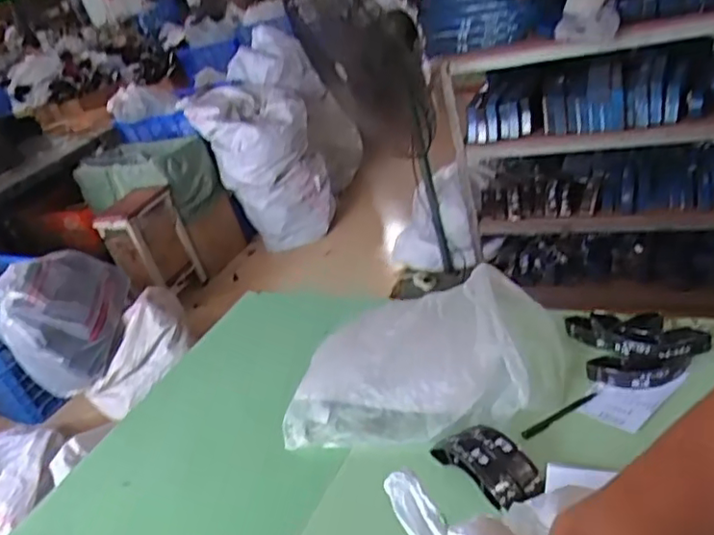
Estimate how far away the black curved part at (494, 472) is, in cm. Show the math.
Opposite edges: (454, 434), (532, 498)
Actual size ≈ 14.6 cm
Size in pixels = sqrt((532 - 454)^2 + (498 - 434)^2) = 101 px
Focal length ≈ 620 px
Depth = focal length * actual size / size in pixels = 620 * 14.6 / 101 = 89.6 cm
